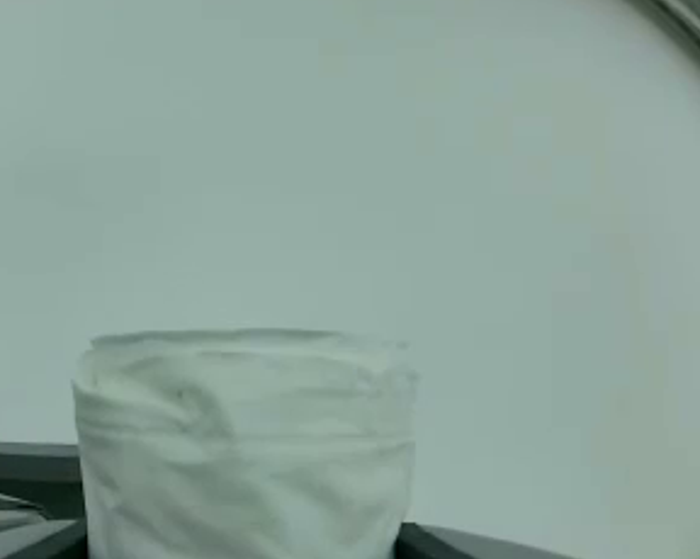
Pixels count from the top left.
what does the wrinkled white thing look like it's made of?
cloth or soft paper
Work out how far the point at column 241, row 552 is from the camera's viewpoint.
It's about 1.9 inches away.
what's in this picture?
a wrinkled white object sits at the bottom of the view between dark gripper parts, in front of a plain pale surface with a curved edge at the top right.
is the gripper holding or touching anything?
it seems to have a wrinkled white object between its dark fingers.
The spot at pixel column 416, row 295 or the spot at pixel column 30, row 441, which one's closer?
The spot at pixel column 30, row 441 is the nearer one.
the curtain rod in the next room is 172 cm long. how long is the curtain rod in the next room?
172 cm
